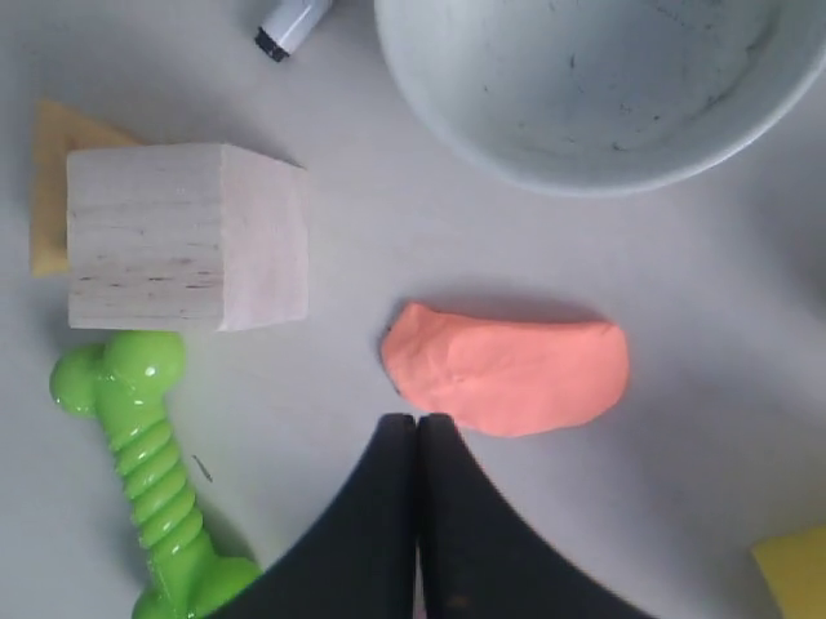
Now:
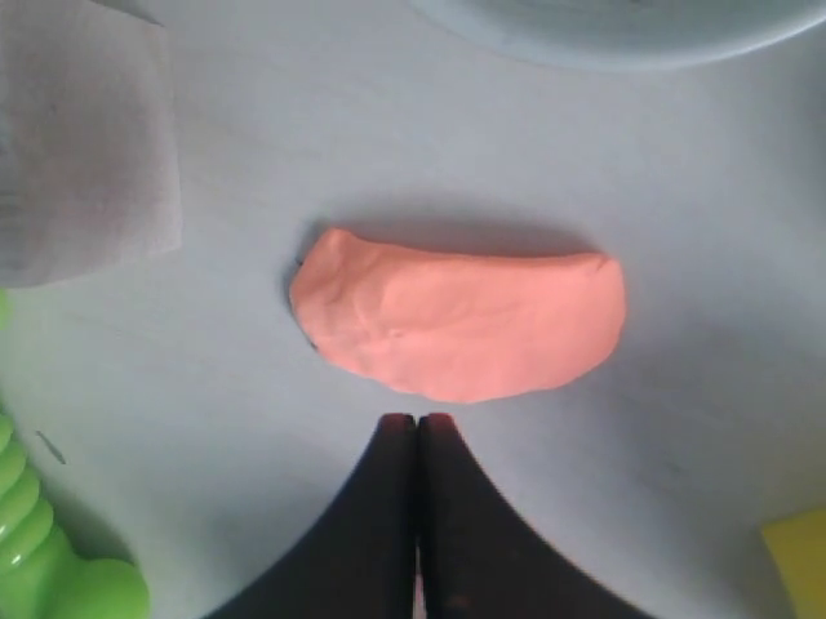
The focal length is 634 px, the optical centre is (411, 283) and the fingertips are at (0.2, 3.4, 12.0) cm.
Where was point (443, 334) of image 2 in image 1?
[492, 380]
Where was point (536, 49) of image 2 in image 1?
[539, 182]
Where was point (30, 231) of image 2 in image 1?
[228, 297]
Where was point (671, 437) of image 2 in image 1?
[672, 469]
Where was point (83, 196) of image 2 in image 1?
[254, 277]
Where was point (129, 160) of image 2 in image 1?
[279, 255]
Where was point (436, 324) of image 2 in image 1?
[487, 372]
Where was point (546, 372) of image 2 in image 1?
[570, 412]
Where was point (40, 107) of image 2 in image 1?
[238, 221]
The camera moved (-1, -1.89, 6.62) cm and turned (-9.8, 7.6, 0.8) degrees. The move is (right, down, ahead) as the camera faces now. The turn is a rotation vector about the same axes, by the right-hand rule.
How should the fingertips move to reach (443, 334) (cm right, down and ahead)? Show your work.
Same point in image 1: (492, 380)
Lens distortion: small
Without the rotation = (492, 380) rotated by (9.8, -7.6, -0.8) degrees = (407, 270)
Disparity in y = 270 - 334 = -64 px
Pixels from centre = 270 - 283 = -13 px
Depth = (focal length * move down - pixels from centre * move ahead) / disparity = (634 * (-1.89) - (-13) * 6.62) / (-64) = (-1198.26 - (-86.06)) / (-64) = -1112.2 / (-64) = 17.4 cm
Right of the camera = (x - centre x) * depth / focal length = (443 - 411) * 17.4 / 634 = 0.9 cm
Down from the camera = (y - centre y) * depth / focal length = (334 - 283) * 17.4 / 634 = 1.4 cm
Offset = (right, down, depth) - fingertips = (0.9, 1.4, 17.4) - (0.2, 3.4, 12.0) = (0.7, -2.0, 5.4) cm
Between the fingers? no
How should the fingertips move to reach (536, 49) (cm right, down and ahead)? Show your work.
Same point in image 1: (539, 182)
Lens distortion: small
Without the rotation = (539, 182) rotated by (9.8, -7.6, -0.8) degrees = (454, 68)
Disparity in x = 454 - 536 = -82 px
Pixels from centre = 454 - 411 = 43 px
Depth = (focal length * move right - pixels from centre * move ahead) / disparity = (634 * (-1) - 43 * 6.62) / (-82) = (-634 - 284.66) / (-82) = -918.66 / (-82) = 11.2 cm
Right of the camera = (x - centre x) * depth / focal length = (536 - 411) * 11.2 / 634 = 2.2 cm
Down from the camera = (y - centre y) * depth / focal length = (49 - 283) * 11.2 / 634 = -4.1 cm
Offset = (right, down, depth) - fingertips = (2.2, -4.1, 11.2) - (0.2, 3.4, 12.0) = (2.0, -7.5, -0.8) cm
Between the fingers? no
